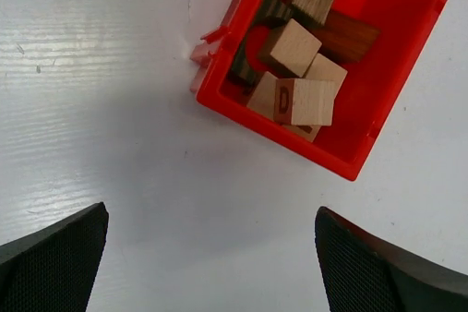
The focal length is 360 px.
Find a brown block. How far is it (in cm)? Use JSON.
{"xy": [291, 48], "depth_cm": 25.1}
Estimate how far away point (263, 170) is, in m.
0.300
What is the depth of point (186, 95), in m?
0.269
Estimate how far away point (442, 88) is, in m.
0.336
